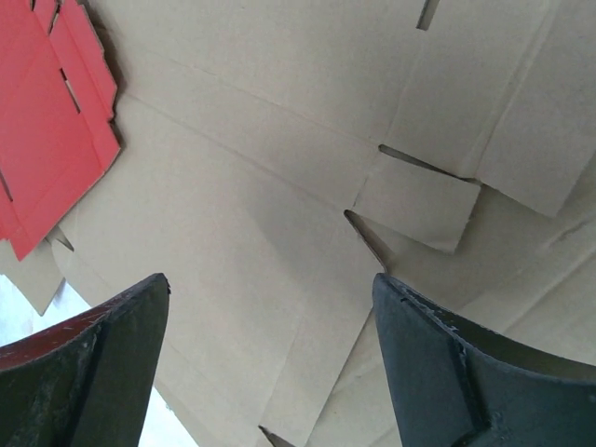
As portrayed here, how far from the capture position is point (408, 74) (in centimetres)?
14.2

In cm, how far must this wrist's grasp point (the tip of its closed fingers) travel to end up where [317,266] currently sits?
3.3

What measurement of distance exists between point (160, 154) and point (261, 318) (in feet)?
0.348

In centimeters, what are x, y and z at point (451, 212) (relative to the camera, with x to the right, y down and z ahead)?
(5.2, -0.4, 14.0)

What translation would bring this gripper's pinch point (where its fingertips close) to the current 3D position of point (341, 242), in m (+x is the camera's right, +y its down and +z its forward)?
(0.028, -0.014, 0.019)

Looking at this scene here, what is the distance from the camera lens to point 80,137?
0.834ft

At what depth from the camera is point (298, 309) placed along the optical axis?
0.611 ft

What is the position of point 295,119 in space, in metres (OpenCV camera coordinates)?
(-0.001, -0.044, 0.170)

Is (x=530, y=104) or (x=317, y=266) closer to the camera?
(x=530, y=104)

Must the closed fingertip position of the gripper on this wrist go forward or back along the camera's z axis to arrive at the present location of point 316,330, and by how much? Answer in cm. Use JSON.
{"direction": "forward", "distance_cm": 3.3}

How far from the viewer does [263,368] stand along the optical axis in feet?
0.671

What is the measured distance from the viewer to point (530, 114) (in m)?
0.123

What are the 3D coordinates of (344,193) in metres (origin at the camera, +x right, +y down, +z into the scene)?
(0.018, -0.012, 0.163)

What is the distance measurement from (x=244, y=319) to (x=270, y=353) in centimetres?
2.2

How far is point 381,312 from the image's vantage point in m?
0.138

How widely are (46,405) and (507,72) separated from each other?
0.145 m

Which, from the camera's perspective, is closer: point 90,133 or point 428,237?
point 428,237

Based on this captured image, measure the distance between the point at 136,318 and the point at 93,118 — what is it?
18.1 centimetres

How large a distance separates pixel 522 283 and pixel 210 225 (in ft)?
0.468

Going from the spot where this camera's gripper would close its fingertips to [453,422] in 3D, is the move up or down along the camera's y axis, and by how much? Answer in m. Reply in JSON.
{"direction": "down", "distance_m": 0.019}

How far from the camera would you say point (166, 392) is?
266 millimetres

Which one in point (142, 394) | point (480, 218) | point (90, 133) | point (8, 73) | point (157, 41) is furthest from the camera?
point (8, 73)

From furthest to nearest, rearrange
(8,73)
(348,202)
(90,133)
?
(8,73), (90,133), (348,202)

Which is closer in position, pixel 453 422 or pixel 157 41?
pixel 453 422

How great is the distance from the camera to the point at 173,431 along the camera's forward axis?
282 millimetres

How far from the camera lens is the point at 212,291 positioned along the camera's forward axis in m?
0.218

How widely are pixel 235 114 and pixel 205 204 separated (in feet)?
0.165
